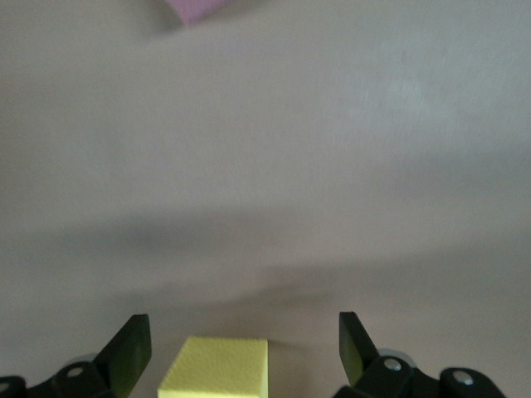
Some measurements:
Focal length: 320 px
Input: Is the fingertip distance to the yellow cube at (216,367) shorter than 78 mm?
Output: Yes
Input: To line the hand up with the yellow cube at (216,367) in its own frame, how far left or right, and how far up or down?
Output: Left: 21 mm, then down: 49 mm
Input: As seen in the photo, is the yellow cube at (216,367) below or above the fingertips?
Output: Below
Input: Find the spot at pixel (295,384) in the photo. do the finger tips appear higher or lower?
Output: Higher
